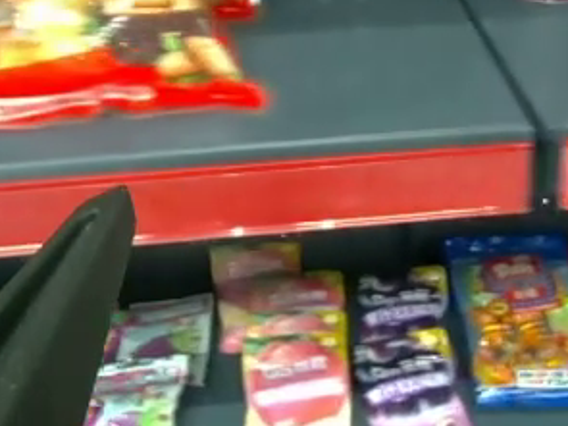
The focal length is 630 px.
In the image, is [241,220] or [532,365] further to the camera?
[532,365]

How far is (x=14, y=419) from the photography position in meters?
0.083

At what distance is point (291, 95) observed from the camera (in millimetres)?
388

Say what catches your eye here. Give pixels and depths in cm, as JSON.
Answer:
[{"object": "red snack bag", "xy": [95, 8], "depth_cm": 37.2}]

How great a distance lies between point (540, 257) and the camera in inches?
29.63

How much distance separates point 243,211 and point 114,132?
8.9cm

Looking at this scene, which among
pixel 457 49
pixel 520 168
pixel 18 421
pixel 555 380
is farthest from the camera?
pixel 555 380

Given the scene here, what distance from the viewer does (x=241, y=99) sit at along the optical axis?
380 mm

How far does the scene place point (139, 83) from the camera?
14.98 inches

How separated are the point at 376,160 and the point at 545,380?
42.5 centimetres

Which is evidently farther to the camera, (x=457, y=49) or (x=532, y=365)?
(x=532, y=365)

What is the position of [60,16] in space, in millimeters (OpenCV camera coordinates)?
(-124, -110, 375)

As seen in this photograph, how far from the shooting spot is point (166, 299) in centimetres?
78.0

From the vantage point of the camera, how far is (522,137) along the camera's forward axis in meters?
0.340

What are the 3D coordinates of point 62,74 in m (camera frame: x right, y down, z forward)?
(-0.125, -0.079, 0.379)

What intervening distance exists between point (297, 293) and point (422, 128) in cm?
44.4

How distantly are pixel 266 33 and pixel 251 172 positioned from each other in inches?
5.86

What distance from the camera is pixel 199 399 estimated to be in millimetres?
685
